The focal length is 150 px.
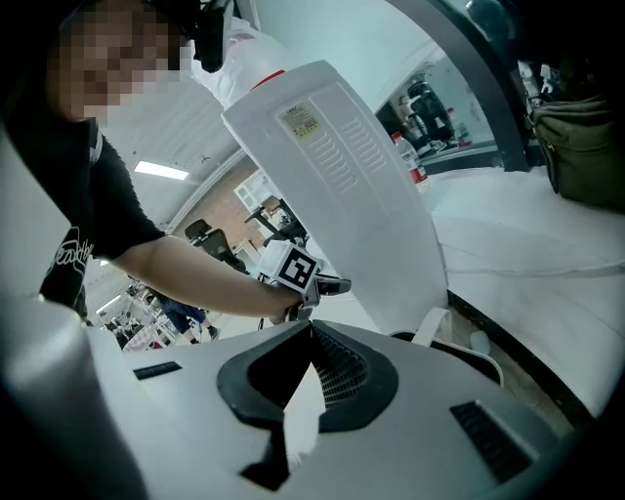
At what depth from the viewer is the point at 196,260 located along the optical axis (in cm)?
18.5

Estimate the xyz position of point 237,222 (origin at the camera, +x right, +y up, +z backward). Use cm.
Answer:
(-192.4, 65.5, -357.8)

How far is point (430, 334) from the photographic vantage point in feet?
0.429

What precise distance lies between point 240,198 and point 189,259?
12.029 feet

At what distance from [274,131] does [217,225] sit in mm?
4116

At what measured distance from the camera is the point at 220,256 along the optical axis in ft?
5.222

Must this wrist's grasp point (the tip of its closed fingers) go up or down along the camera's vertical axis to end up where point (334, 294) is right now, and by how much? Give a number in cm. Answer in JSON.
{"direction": "down", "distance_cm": 4.5}

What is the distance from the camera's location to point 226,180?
128.02 inches

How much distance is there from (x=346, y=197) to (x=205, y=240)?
70.14 inches

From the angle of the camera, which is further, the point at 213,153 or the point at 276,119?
the point at 213,153

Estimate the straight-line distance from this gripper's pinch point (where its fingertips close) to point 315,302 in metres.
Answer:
0.152

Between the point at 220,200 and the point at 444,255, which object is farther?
the point at 220,200

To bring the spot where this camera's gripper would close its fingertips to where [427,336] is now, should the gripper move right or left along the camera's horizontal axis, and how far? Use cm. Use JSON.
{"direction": "right", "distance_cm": 14.3}

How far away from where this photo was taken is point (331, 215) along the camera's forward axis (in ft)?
0.958

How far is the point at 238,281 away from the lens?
0.708ft

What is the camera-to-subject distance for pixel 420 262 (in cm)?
34.7

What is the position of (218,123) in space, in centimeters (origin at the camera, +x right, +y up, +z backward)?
(-174.9, 232.0, -199.0)

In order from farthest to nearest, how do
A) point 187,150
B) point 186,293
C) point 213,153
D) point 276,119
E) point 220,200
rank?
point 220,200 → point 213,153 → point 187,150 → point 276,119 → point 186,293

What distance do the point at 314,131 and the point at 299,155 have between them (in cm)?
6.1

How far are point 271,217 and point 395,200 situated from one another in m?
3.421

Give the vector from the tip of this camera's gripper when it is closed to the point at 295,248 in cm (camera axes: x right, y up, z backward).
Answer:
(-1.9, 5.1, -12.8)

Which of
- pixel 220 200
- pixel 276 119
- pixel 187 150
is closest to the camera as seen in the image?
pixel 276 119

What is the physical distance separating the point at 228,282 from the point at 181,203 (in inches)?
178.84

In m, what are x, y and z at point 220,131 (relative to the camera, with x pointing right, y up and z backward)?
(-1.828, 2.320, -2.207)

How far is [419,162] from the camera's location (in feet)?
1.352

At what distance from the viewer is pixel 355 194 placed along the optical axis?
28.6cm

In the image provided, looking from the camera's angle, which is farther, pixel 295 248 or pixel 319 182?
pixel 319 182
